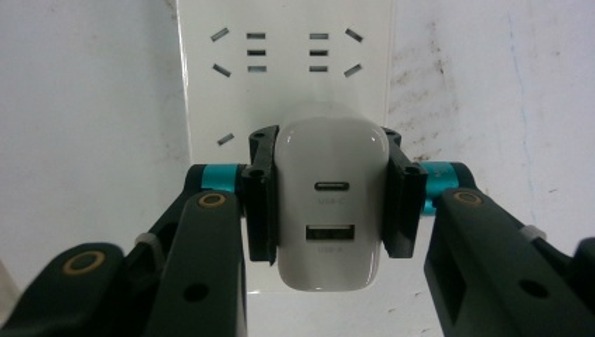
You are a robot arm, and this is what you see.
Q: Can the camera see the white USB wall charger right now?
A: Yes.
